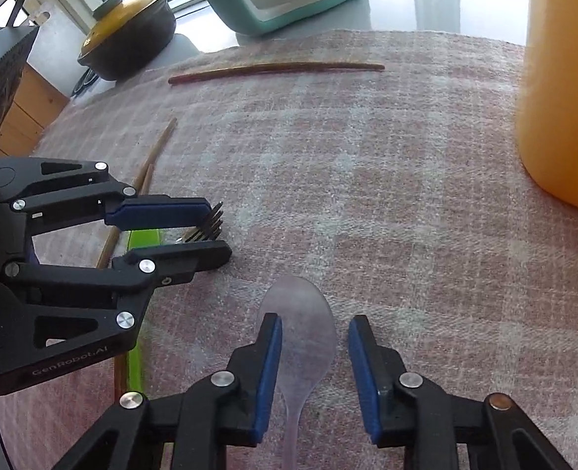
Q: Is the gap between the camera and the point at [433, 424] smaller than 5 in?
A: Yes.
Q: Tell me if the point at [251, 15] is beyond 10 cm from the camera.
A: Yes.
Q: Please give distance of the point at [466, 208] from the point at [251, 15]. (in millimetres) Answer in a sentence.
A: The real-world distance between the point at [466, 208] and the point at [251, 15] is approximately 234 mm.
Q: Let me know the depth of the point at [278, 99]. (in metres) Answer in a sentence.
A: Relative to the camera, the point at [278, 99] sits at a depth of 0.202 m.
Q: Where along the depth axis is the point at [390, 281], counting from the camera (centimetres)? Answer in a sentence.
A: The camera is separated from the point at [390, 281] by 12.7 cm.
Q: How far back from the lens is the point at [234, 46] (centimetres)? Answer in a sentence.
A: The depth of the point at [234, 46] is 27.4 cm.
